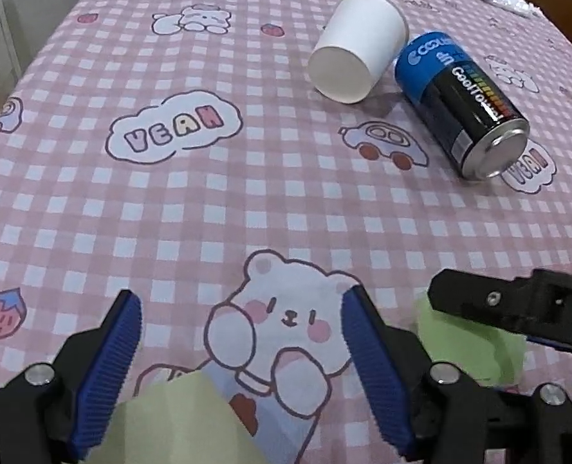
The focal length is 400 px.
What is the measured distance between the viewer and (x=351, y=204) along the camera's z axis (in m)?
0.24

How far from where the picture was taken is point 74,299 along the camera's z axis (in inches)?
7.01

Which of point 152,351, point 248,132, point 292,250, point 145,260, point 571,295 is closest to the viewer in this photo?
point 571,295

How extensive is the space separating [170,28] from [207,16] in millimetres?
44

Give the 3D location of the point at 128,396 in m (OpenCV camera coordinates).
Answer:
(-0.069, 0.077, 0.161)

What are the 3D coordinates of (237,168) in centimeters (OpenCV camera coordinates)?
(-3.0, -3.9, 24.4)

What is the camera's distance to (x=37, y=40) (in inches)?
43.29

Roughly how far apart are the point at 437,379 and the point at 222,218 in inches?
6.42

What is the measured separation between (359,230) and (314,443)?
12.4 cm

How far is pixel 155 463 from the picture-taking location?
8.9cm

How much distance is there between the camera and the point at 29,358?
15.5 centimetres

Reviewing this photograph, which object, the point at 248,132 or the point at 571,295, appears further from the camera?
the point at 248,132

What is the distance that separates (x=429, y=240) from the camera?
240mm

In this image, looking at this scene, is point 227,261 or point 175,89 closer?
point 227,261

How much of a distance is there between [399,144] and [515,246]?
0.379 feet

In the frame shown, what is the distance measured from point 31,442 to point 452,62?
311mm

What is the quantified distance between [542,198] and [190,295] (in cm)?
28.8

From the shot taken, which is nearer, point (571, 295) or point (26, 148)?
point (571, 295)

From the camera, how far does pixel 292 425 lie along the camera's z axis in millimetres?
168

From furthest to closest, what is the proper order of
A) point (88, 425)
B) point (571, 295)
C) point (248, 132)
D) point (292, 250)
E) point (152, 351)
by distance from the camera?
point (248, 132), point (292, 250), point (152, 351), point (571, 295), point (88, 425)

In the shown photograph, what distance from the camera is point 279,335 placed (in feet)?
0.63

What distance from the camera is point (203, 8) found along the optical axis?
1.159ft

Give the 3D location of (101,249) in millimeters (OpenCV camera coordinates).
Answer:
(-98, 11, 196)
